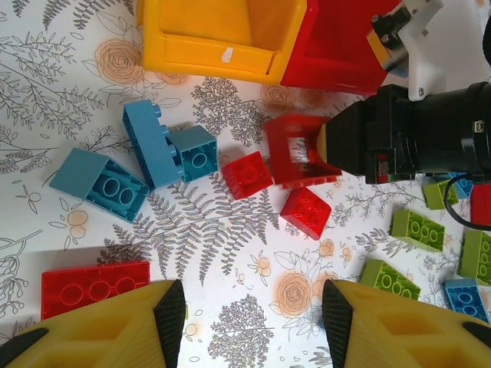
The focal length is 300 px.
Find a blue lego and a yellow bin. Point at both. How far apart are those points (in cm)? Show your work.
Blue lego: pixel (89, 176), depth ≈ 19.0 cm
Yellow bin: pixel (238, 55), depth ≈ 24.3 cm
Offset across the image ≈ 13.7 cm
Depth offset = 24.3 - 19.0 = 5.3 cm
Total distance = √(offset across the image² + depth offset²) = √(13.7² + 5.3²) = 14.7 cm
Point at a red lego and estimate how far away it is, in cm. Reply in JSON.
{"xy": [70, 289], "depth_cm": 18.7}
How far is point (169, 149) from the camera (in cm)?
21.7
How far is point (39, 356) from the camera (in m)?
0.05
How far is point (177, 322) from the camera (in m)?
0.09
